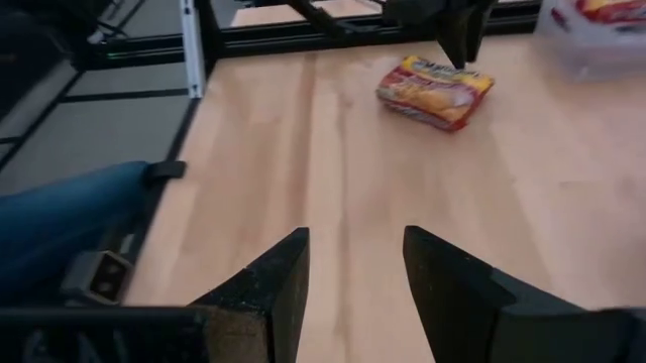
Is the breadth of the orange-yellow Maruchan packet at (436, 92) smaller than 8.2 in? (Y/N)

Y

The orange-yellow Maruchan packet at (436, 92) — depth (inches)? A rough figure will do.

16 in

